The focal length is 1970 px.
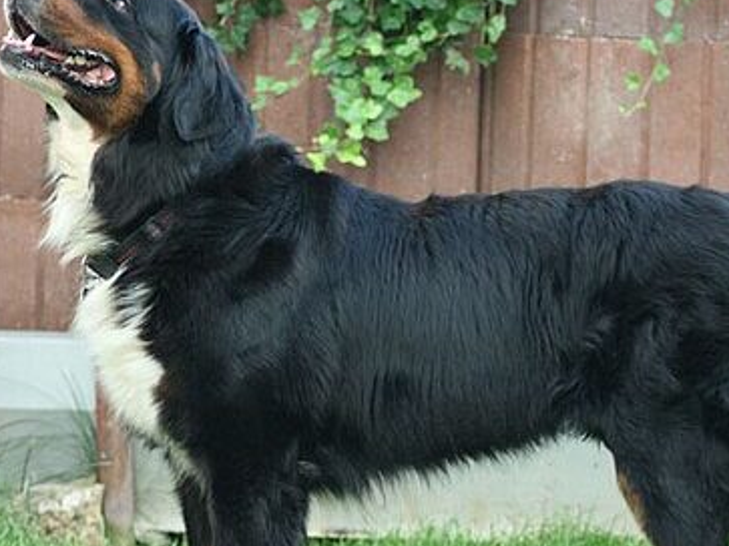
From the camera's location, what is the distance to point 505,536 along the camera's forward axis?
6.65 metres

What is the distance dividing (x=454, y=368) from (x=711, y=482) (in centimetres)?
71

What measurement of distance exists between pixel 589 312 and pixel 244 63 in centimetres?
250

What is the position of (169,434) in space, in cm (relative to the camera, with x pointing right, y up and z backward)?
(-49, -40, -493)

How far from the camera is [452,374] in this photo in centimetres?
503

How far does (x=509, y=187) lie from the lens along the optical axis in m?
7.02

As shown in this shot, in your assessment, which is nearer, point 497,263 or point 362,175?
point 497,263

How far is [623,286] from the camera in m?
4.92

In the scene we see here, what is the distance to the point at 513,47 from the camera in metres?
6.98

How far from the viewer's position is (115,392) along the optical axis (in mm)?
5013

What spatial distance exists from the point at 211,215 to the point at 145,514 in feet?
6.96

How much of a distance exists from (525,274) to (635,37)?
2154 millimetres

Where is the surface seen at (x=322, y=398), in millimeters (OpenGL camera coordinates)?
(-107, -319, -5001)

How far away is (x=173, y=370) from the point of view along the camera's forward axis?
16.0 ft

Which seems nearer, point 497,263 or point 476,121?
point 497,263

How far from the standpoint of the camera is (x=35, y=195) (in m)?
7.08

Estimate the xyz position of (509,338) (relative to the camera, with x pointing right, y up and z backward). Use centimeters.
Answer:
(37, -17, -500)

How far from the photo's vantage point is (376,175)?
23.2ft

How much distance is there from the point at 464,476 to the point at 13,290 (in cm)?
178

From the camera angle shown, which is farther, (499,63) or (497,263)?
(499,63)

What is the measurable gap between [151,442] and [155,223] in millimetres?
557
